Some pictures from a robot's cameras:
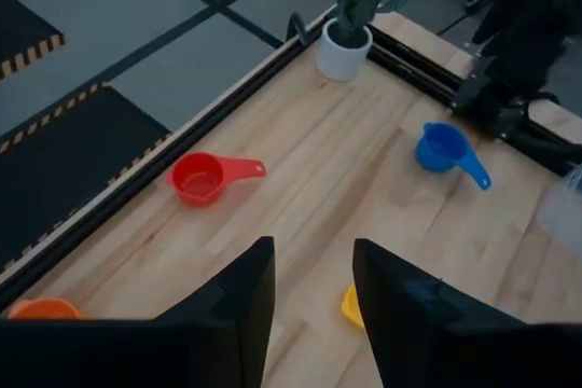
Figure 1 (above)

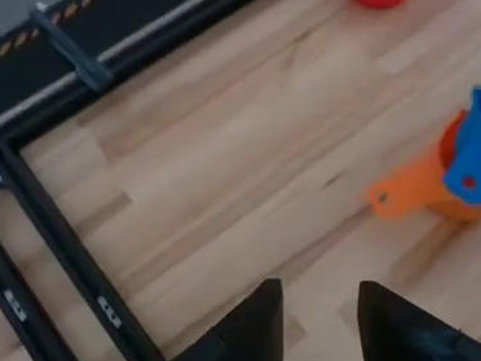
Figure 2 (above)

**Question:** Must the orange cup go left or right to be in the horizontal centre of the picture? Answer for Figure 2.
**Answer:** left

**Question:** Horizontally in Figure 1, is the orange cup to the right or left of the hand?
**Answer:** left

